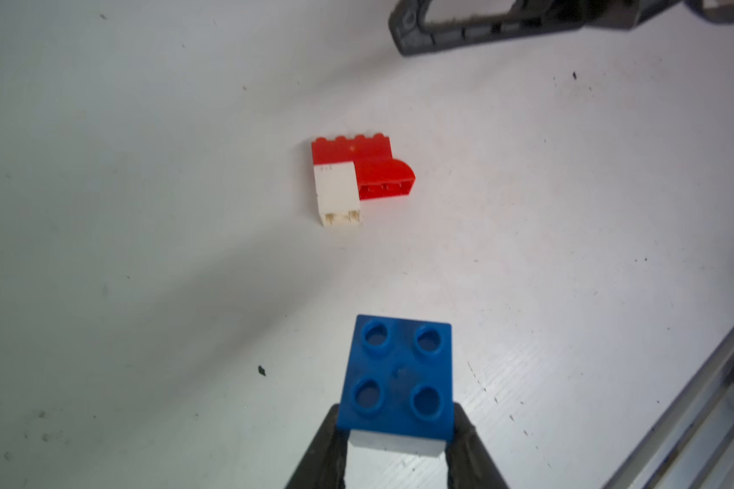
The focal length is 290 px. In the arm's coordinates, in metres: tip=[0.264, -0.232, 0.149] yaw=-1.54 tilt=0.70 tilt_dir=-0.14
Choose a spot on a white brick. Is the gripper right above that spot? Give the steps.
White brick: pixel (338, 191)
Going straight down, the gripper lands at: (398, 417)
Offset right in the picture: about -0.030 m
Offset up in the picture: about 0.121 m
Picture right, in the arm's axes = (cos(yaw), sin(yaw)) = (cos(-1.54), sin(-1.54)) = (0.031, -1.000)
Picture up, in the arm's axes = (-sin(yaw), cos(yaw)) = (1.000, 0.031)
Move = offset right * picture right + offset up * picture up = -0.030 * (0.031, -1.000) + 0.121 * (1.000, 0.031) = (0.120, 0.034) m
Goal = tip + move = (0.264, -0.232) + (0.120, 0.034) = (0.384, -0.198) m
Length of the move = sqrt(0.120^2 + 0.034^2) = 0.125 m
Lined up (within 0.02 m)? 0.125 >= 0.02, so no
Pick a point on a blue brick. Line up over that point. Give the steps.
Blue brick: pixel (398, 378)
Going straight down, the gripper lands at: (398, 417)
Offset right in the picture: about -0.002 m
Offset up in the picture: about 0.013 m
Picture right, in the arm's axes = (cos(yaw), sin(yaw)) = (cos(-1.54), sin(-1.54)) = (0.031, -1.000)
Picture up, in the arm's axes = (-sin(yaw), cos(yaw)) = (1.000, 0.031)
Move = offset right * picture right + offset up * picture up = -0.002 * (0.031, -1.000) + 0.013 * (1.000, 0.031) = (0.013, 0.002) m
Goal = tip + move = (0.264, -0.232) + (0.013, 0.002) = (0.277, -0.230) m
Length of the move = sqrt(0.013^2 + 0.002^2) = 0.013 m
Lined up already (within 0.02 m)? 0.013 < 0.02, so yes
